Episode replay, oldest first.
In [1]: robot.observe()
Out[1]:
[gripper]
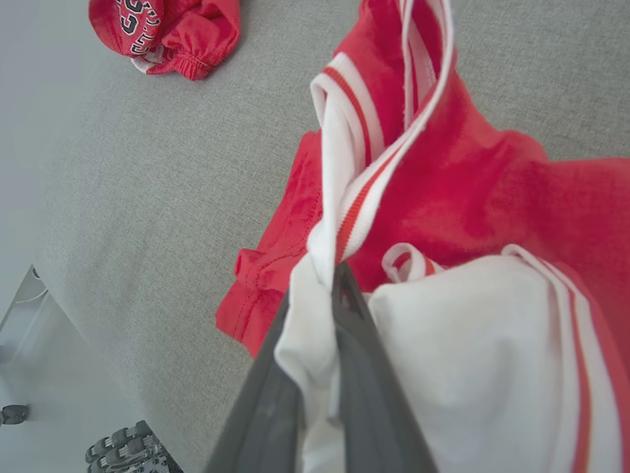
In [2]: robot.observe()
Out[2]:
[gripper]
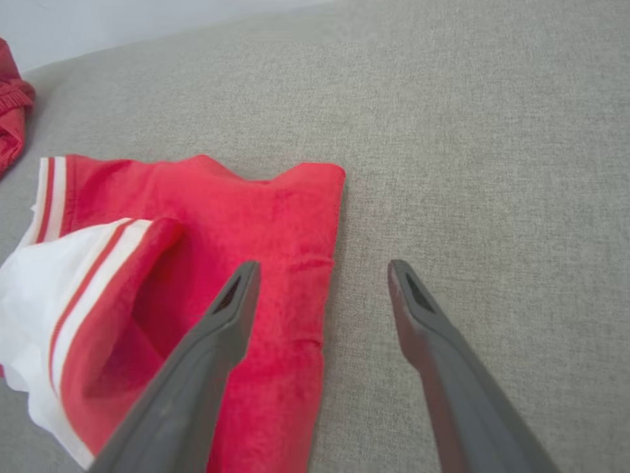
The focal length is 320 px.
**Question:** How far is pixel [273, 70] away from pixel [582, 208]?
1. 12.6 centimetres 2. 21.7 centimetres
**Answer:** 2

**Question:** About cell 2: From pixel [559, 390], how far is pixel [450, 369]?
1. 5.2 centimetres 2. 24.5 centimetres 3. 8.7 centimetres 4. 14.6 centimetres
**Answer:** 3

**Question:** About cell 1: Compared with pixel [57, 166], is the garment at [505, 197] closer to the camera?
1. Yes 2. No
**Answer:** 1

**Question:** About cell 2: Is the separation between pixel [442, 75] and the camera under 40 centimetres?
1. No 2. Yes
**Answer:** 2

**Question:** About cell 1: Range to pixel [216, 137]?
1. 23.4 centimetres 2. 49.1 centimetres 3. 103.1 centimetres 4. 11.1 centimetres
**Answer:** 1

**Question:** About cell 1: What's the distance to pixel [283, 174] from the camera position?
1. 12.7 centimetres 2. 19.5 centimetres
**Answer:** 2

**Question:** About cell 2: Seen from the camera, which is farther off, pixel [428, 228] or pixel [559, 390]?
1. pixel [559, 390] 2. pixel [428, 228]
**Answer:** 2

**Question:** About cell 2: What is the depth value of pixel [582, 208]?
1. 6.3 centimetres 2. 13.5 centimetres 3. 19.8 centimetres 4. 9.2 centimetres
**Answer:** 2

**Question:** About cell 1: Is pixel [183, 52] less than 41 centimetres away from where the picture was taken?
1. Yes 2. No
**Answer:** 1

